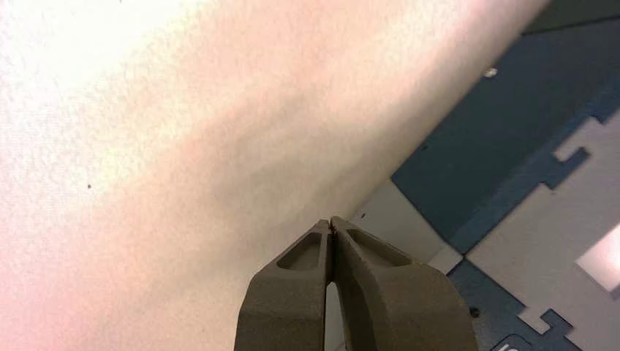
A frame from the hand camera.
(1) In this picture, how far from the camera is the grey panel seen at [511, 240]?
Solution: The camera is separated from the grey panel seen at [511, 240] by 11.8cm.
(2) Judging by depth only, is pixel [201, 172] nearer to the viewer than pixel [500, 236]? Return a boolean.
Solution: false
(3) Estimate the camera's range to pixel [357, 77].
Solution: The z-distance from the camera to pixel [357, 77] is 17.8cm.
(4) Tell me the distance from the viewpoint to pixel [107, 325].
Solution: In this image, the depth of pixel [107, 325] is roughly 22.5cm.
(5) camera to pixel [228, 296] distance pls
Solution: Seen from the camera, pixel [228, 296] lies at a depth of 22.1cm.
